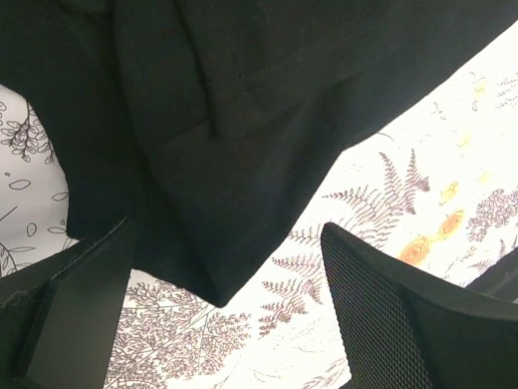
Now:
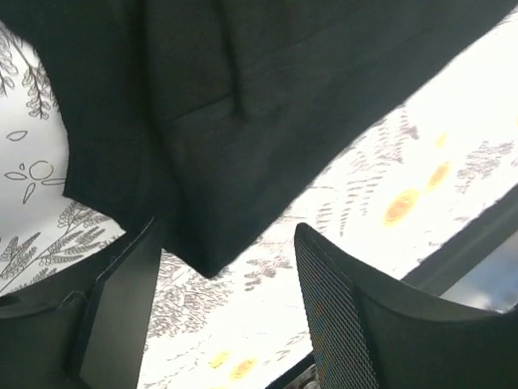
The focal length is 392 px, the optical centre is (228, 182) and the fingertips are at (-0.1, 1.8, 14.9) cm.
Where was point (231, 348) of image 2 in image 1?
out of view
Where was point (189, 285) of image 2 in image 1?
[206, 329]
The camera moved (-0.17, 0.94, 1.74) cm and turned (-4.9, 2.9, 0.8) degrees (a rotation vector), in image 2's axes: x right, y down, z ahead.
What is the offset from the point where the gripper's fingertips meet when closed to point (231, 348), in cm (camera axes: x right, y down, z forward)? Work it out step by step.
In image 1: out of view, so can't triangulate
Estimated depth ≈ 28.4 cm
Right of the camera = (x - centre x) * depth / focal length = (231 - 228) * 28.4 / 392 = 0.2 cm
Down from the camera = (y - centre y) * depth / focal length = (348 - 182) * 28.4 / 392 = 12.0 cm
From the fingertips = (right, down, depth) - fingertips = (0.2, 12.0, 28.4) - (-0.1, 1.8, 14.9) = (0.3, 10.2, 13.5) cm
If I closed now, would that point be between the fingertips? no
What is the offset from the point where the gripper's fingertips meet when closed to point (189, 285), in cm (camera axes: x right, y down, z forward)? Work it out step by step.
In image 1: (206, 329)
Lens distortion: small
Corrected for the turn = (206, 329) rotated by (4.9, -2.9, -0.8) degrees = (189, 293)
Shift in y = 293 - 285 = 8 px, too small to triangulate
Estimated depth ≈ 22.1 cm
Right of the camera = (x - centre x) * depth / focal length = (189 - 228) * 22.1 / 392 = -2.2 cm
Down from the camera = (y - centre y) * depth / focal length = (285 - 182) * 22.1 / 392 = 5.8 cm
From the fingertips = (right, down, depth) - fingertips = (-2.2, 5.8, 22.1) - (-0.1, 1.8, 14.9) = (-2.1, 4.0, 7.2) cm
If I closed now, would that point be between the fingertips? no
